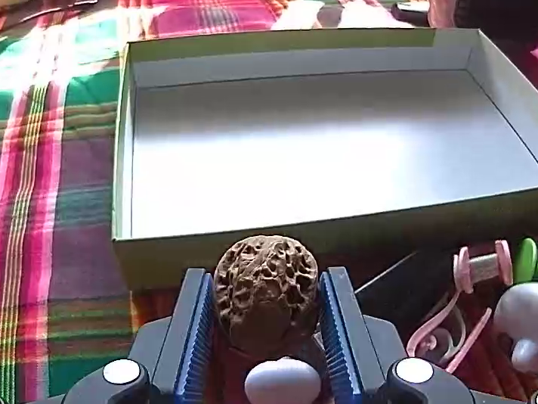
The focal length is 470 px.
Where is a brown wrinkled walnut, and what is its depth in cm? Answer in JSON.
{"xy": [267, 309], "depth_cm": 10.0}
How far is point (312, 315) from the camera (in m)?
0.11
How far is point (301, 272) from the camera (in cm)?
10.9
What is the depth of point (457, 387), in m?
0.07
